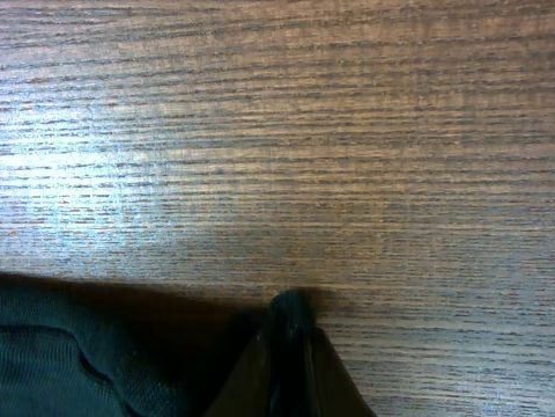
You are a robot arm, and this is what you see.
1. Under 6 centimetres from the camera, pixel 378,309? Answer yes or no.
No
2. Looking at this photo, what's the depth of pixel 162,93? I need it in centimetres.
9.6 centimetres
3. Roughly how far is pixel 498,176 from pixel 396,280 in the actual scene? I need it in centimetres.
3.5 centimetres
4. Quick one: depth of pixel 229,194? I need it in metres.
0.098 metres
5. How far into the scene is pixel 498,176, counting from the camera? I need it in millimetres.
86 millimetres
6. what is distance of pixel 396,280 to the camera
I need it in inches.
3.7 inches
